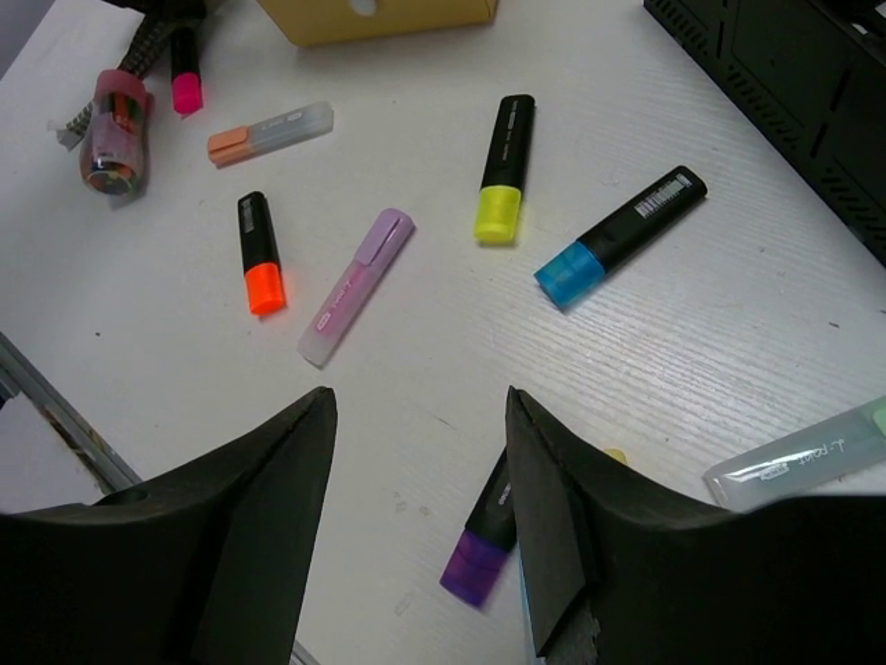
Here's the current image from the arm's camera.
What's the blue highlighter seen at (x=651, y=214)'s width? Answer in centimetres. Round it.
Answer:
3 centimetres
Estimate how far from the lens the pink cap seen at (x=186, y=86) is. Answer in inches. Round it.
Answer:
It's roughly 20 inches from the lens.
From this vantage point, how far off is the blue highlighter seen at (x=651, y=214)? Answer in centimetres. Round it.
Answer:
It's 30 centimetres away.
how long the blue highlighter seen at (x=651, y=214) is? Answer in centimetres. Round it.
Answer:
It comes to about 11 centimetres.
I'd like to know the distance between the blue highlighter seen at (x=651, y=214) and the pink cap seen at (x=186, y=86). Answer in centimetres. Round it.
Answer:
Roughly 44 centimetres in a straight line.
